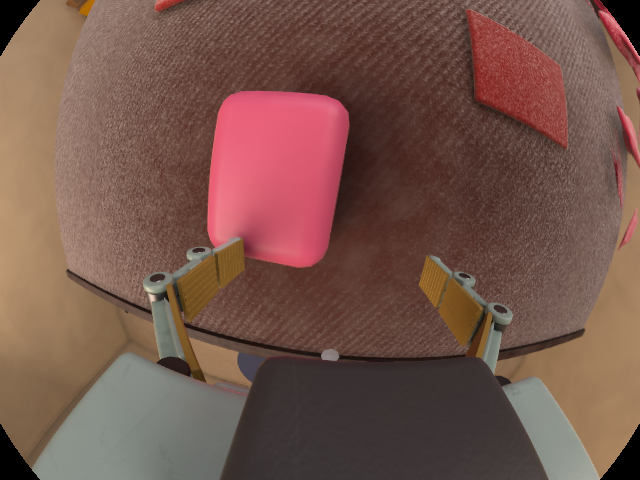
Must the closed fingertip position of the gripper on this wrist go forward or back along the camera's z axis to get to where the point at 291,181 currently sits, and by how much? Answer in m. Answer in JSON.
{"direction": "back", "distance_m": 0.024}

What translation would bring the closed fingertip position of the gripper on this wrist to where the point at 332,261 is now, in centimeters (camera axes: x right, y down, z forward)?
(0.6, 1.1, 12.3)

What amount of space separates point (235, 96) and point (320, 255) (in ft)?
0.563

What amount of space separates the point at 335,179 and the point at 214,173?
0.368 feet

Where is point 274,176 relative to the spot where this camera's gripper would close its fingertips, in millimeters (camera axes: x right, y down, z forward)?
(-51, -74, -25)

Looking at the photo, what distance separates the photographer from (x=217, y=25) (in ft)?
0.722

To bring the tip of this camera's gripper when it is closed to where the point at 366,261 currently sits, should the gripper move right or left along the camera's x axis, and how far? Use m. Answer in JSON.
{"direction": "right", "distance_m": 0.056}

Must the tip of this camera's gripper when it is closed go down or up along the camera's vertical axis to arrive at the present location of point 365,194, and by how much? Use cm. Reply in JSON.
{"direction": "up", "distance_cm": 8.3}

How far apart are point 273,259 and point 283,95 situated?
5.98 inches

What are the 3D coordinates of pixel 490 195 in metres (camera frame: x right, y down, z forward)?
(0.269, -0.070, 0.274)

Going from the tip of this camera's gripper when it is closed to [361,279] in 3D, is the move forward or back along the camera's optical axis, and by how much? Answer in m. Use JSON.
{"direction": "forward", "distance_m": 0.129}

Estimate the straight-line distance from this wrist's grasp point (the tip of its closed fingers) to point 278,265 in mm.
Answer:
154

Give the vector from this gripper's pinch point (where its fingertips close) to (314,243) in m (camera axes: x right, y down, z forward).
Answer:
(-0.017, -0.018, -0.006)

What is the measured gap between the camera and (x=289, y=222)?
7.49 inches

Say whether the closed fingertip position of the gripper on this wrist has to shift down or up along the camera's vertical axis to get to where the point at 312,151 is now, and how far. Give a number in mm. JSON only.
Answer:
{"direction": "up", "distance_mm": 93}

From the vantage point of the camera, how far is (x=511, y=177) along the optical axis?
26.0 cm

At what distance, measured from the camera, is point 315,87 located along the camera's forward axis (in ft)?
0.834

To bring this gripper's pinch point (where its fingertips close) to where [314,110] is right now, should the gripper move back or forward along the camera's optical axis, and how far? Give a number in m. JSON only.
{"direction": "back", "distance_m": 0.043}

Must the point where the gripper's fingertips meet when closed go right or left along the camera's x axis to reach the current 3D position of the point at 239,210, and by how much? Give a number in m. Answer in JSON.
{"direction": "left", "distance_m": 0.085}

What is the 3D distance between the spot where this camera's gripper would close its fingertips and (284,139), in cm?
11.7
